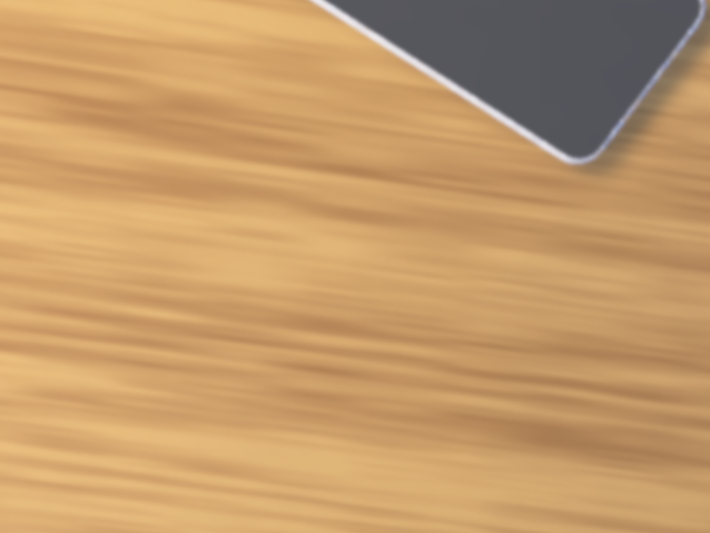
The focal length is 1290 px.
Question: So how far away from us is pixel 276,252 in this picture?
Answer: 17.5in

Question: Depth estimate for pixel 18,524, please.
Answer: 18.6in

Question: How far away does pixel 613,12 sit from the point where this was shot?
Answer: 16.5in

